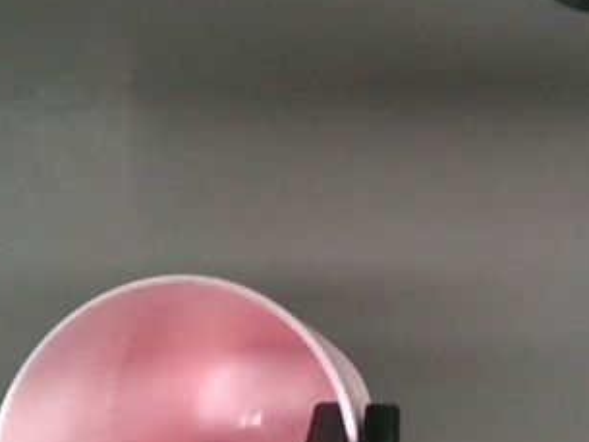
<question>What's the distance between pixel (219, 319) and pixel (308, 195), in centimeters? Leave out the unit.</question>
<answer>32.2</answer>
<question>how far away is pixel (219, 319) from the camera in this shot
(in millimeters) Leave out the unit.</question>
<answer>194</answer>
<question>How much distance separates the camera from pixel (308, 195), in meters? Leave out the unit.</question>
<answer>0.512</answer>
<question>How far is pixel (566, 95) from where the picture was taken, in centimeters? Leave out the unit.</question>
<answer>47.2</answer>
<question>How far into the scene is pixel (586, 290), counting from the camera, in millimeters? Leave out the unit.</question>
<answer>482</answer>
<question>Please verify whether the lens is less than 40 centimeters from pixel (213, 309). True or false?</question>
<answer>true</answer>
